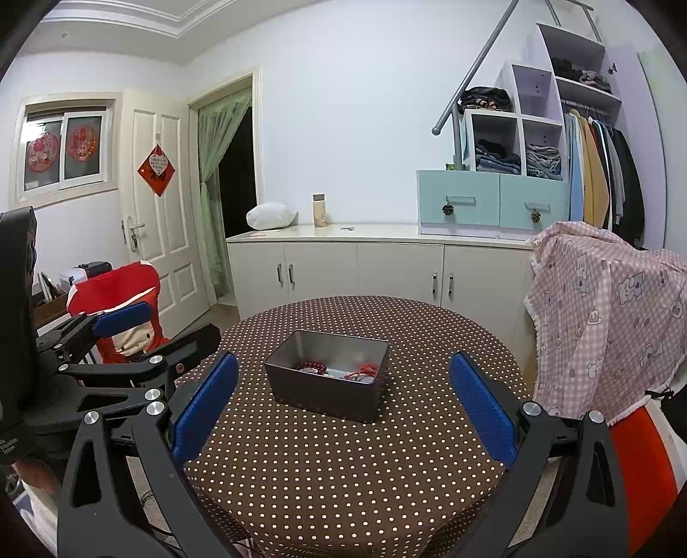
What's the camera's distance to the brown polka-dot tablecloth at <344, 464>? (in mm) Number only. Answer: 231
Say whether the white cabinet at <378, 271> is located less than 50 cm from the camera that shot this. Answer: Nope.
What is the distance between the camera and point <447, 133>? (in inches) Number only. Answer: 48.1
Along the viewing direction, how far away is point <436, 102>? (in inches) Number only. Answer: 46.4
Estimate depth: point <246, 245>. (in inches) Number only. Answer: 53.0
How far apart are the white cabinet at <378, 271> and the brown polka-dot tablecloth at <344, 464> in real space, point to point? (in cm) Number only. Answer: 95.9
